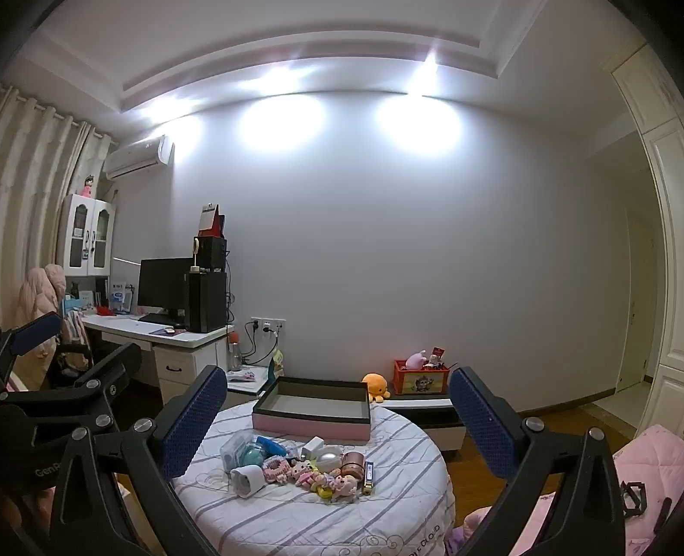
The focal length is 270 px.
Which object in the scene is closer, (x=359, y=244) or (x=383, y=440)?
(x=383, y=440)

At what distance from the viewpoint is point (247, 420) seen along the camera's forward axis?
1.876ft

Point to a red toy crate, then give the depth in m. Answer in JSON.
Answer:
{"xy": [421, 378], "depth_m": 1.453}

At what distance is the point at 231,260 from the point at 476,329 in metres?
1.758

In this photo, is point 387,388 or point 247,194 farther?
point 247,194

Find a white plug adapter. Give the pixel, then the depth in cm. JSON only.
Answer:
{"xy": [312, 448], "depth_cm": 44.2}

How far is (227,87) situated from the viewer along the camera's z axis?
5.124 feet

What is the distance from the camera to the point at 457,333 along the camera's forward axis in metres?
1.661

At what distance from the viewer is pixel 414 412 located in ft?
4.265

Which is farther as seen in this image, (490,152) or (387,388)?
(490,152)

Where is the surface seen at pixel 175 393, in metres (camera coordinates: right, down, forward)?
(-0.933, 0.634, 1.181)

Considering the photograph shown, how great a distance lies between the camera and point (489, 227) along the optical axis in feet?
5.480

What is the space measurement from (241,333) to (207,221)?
2.570 ft

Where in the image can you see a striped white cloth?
(299, 523)

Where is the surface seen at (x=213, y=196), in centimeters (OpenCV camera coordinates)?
(-94.7, -61.9, 176.1)

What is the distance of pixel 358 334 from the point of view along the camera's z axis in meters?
1.685

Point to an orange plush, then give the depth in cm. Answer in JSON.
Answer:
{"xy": [375, 385], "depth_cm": 137.9}

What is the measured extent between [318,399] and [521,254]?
176.4 cm

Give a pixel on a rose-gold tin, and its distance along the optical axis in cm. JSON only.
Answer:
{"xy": [353, 461], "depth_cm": 39.4}

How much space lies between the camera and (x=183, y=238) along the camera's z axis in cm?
176.7

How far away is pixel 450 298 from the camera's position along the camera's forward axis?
1670mm

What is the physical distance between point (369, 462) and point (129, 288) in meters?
2.324
